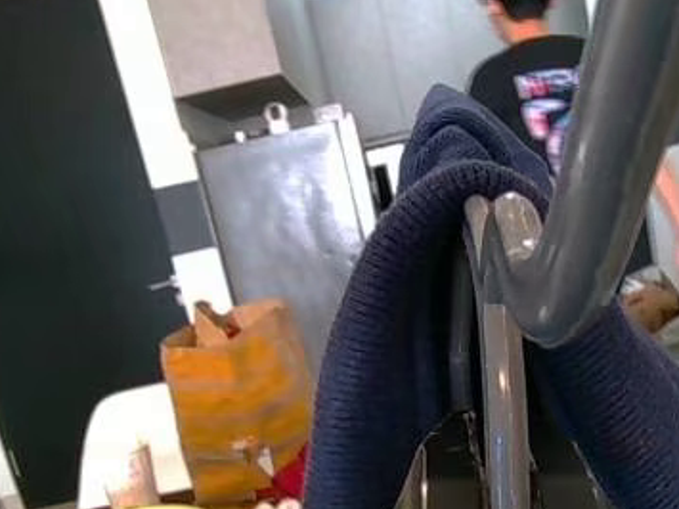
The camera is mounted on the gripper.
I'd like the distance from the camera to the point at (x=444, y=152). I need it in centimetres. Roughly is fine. approximately 13cm
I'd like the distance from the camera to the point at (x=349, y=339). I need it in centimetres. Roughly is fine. approximately 10cm
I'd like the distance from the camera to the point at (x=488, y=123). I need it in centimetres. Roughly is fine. approximately 13cm
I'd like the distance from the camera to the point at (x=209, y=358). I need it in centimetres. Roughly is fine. approximately 123cm
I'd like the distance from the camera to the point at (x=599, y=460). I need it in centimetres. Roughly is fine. approximately 10cm
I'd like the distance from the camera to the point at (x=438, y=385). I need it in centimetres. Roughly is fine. approximately 10cm
